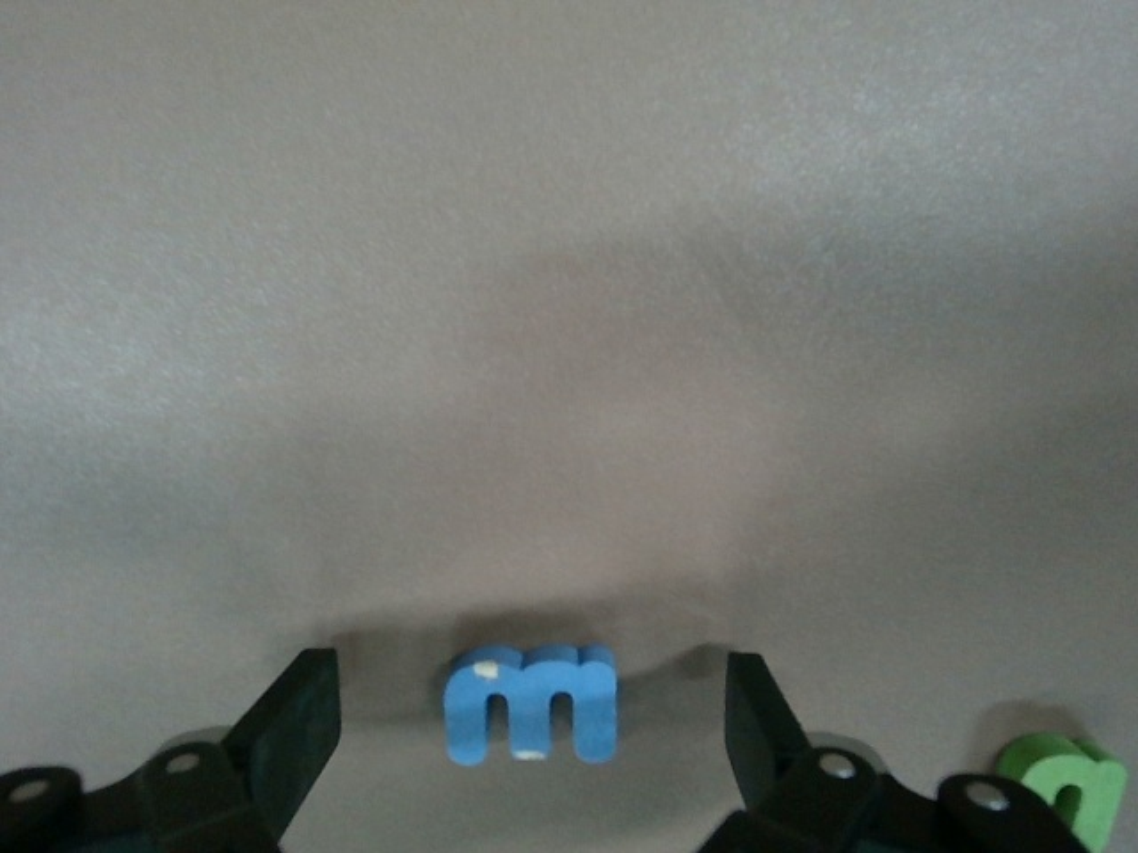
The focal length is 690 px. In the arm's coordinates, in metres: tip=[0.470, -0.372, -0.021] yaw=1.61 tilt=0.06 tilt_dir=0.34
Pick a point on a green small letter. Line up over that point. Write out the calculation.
Green small letter: pixel (1064, 782)
Where the gripper would land: (531, 694)
Gap right in the image: about 0.118 m
Gap up in the image: about -0.015 m
Image right, in the arm's axes = (cos(yaw), sin(yaw)) = (cos(1.61), sin(1.61)) = (-0.039, 0.999)
Image up, in the arm's axes = (-sin(yaw), cos(yaw)) = (-0.999, -0.039)
Move = gap right * image right + gap up * image up = 0.118 * (-0.039, 0.999) + (-0.015) * (-0.999, -0.039) = (0.010, 0.118) m
Target = tip + move = (0.470, -0.372) + (0.010, 0.118) = (0.480, -0.254) m
Length of the move = sqrt(0.010^2 + 0.118^2) = 0.118 m
Lined up already (within 0.02 m)? 0.118 >= 0.02, so no
